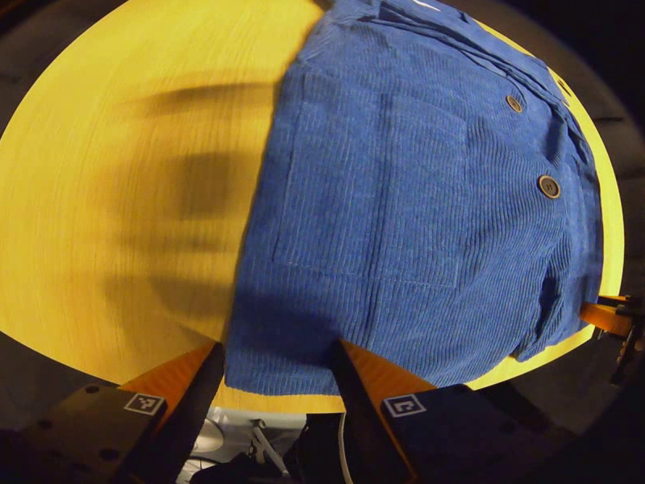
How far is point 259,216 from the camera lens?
13.3 cm

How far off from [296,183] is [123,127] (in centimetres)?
12.8

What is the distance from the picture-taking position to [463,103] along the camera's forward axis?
153mm

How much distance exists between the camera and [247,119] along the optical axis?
0.132 metres

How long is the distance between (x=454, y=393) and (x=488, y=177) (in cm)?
16.1

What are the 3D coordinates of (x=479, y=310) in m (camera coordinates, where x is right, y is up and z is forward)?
(0.117, -0.053, 0.157)

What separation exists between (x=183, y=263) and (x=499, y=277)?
218mm

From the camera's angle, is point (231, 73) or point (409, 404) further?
point (231, 73)

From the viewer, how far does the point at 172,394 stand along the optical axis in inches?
2.82

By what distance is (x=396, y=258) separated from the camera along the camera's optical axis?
14.5 cm

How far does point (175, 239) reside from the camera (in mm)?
130

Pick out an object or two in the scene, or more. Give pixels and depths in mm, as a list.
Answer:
- round yellow wooden table (110,186): 121 mm

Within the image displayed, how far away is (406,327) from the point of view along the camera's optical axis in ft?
0.484

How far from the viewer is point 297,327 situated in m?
0.138

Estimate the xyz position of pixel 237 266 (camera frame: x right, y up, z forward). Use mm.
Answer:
(-46, -15, 135)

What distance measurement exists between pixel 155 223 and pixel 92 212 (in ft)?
0.181

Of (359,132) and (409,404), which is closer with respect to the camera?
(409,404)
